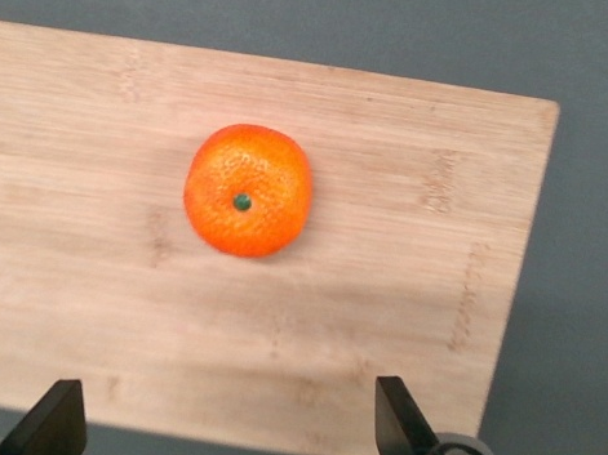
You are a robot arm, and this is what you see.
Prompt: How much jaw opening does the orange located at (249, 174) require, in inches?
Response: around 2.4 in

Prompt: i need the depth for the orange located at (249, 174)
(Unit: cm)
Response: around 23.5 cm

